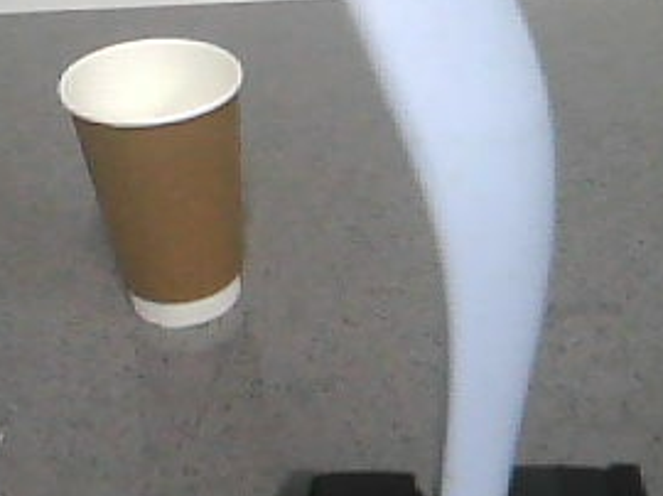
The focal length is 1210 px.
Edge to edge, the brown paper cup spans 6.9 cm.
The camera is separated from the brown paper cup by 63.4 cm.
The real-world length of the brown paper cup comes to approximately 14.6 cm.
